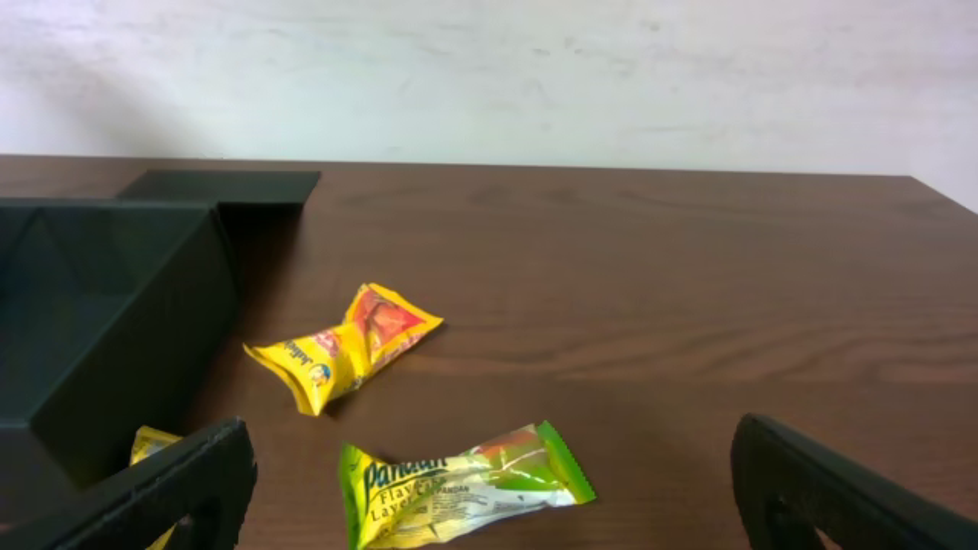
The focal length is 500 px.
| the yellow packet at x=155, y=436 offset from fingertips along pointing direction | 12 centimetres. |
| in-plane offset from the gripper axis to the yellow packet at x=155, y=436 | Left 17 centimetres, down 11 centimetres. |
